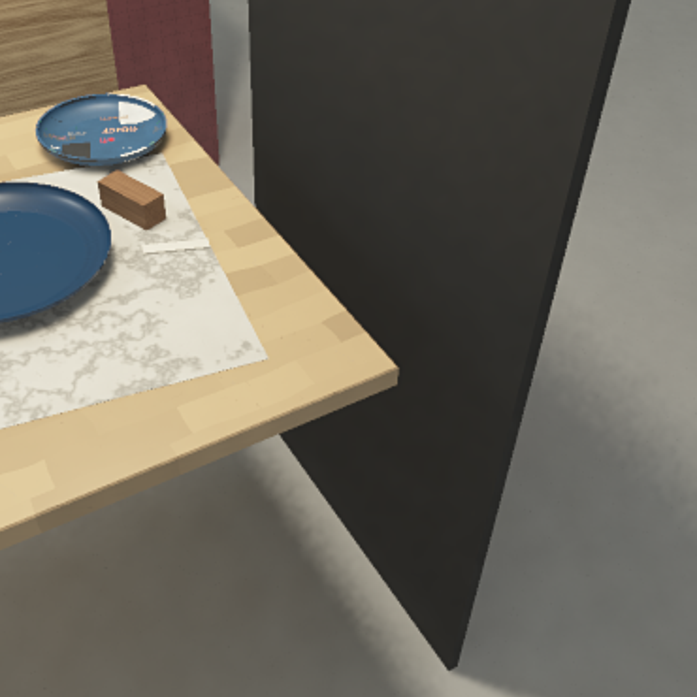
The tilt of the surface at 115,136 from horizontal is 0 degrees.
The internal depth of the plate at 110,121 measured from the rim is 2.1cm.
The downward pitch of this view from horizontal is 44 degrees.
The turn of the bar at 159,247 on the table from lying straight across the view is 13 degrees.
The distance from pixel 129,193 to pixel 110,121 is 24.7cm.
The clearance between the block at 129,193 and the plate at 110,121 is 5.3cm.
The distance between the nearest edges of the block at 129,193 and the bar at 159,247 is 3.2cm.
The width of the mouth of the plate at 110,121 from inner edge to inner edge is 17.3cm.
